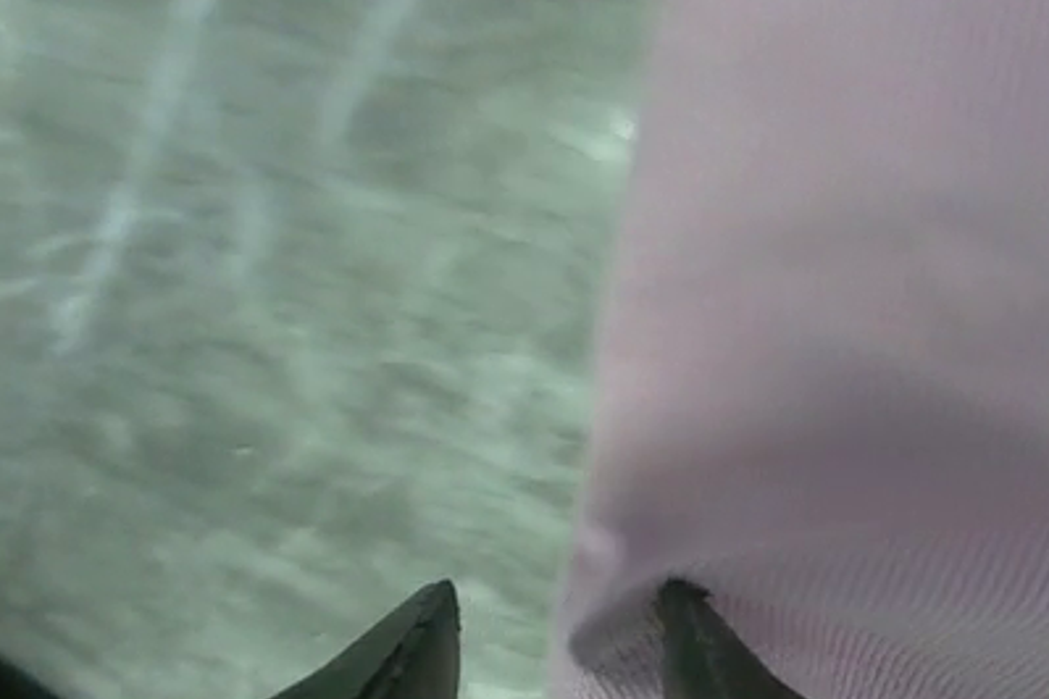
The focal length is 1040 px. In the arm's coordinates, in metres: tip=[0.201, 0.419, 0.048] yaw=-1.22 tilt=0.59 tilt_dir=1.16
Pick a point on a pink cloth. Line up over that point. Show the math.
Pink cloth: at (1008, 340)
Where the gripper would land: (567, 597)
Offset right in the image ≈ 0.053 m
Offset up in the image ≈ 0.045 m
Image right, in the arm's axes = (cos(yaw), sin(yaw)) = (cos(-1.22), sin(-1.22)) = (0.344, -0.939)
Image up, in the arm's axes = (-sin(yaw), cos(yaw)) = (0.939, 0.344)
Move = offset right × image right + offset up × image up = 0.053 × (0.344, -0.939) + 0.045 × (0.939, 0.344) = (0.060, -0.034) m
Goal = tip + move = (0.201, 0.419) + (0.060, -0.034) = (0.261, 0.385) m
Distance to move = √(0.060² + (-0.034)²) = 0.069 m
Already lined up (within 0.02 m)? 0.069 ≥ 0.02, so no
